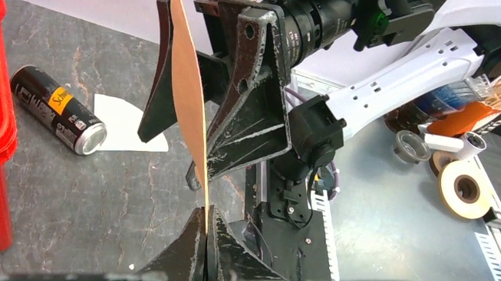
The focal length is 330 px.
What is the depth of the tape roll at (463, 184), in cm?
63.4
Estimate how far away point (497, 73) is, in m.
0.442
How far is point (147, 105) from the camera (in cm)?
29.0
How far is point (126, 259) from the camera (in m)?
0.422
